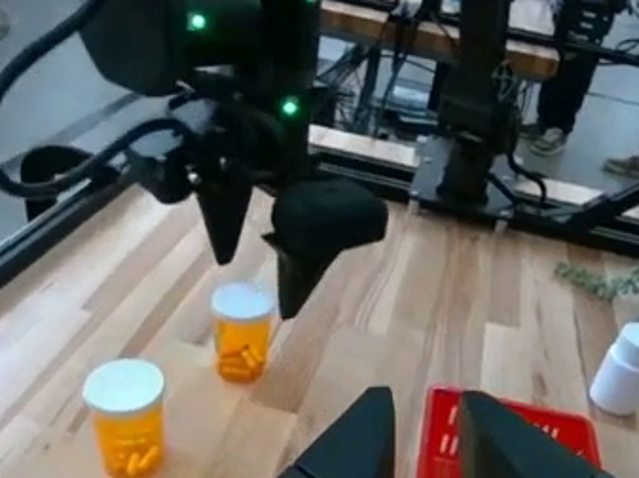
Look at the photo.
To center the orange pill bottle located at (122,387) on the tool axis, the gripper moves 16.0cm left and 10.6cm down.
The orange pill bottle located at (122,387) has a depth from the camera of 35.8cm.
